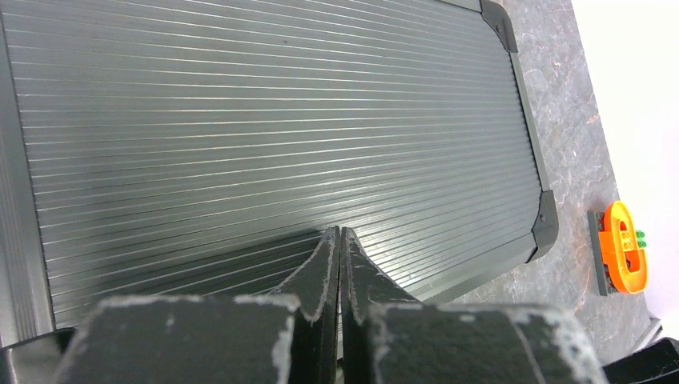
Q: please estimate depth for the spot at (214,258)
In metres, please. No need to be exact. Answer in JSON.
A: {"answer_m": 0.12}
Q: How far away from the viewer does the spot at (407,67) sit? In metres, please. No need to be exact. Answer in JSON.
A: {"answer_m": 0.20}
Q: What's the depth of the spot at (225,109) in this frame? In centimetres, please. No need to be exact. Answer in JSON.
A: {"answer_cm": 13}
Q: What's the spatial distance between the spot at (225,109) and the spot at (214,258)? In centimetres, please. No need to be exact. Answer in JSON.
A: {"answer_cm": 6}
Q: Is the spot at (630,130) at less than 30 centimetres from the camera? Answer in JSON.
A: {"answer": false}
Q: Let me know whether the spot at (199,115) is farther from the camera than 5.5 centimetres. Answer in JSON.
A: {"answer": true}
